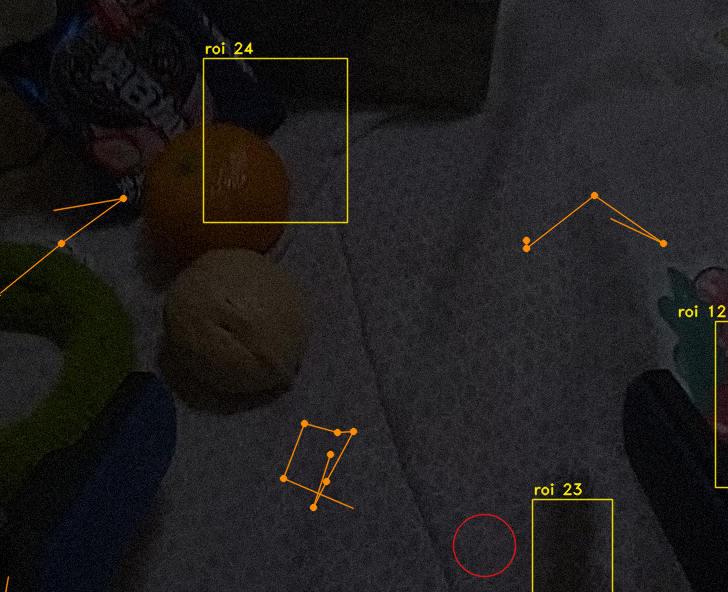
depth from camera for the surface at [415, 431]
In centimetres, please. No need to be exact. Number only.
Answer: 15
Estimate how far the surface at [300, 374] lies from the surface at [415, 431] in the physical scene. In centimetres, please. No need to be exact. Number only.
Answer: 3
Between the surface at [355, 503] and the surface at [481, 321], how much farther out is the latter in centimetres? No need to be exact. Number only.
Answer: 2
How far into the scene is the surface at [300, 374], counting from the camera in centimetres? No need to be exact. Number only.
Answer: 16
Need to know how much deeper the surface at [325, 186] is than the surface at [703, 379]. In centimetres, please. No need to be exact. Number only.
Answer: 5
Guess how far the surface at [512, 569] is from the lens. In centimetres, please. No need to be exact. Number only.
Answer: 13
